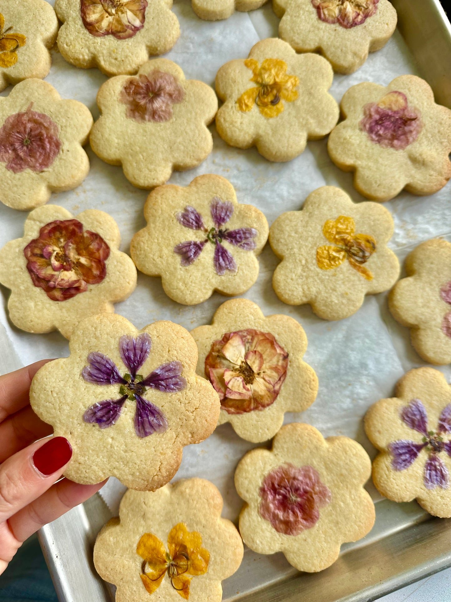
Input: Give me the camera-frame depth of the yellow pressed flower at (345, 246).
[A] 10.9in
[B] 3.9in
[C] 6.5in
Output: A
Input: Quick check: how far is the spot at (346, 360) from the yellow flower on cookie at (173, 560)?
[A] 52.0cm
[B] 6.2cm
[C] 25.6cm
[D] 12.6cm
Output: D
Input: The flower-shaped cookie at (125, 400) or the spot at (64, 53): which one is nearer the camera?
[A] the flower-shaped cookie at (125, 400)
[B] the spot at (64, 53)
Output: A
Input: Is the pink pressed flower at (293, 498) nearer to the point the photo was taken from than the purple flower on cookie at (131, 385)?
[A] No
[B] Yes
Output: A
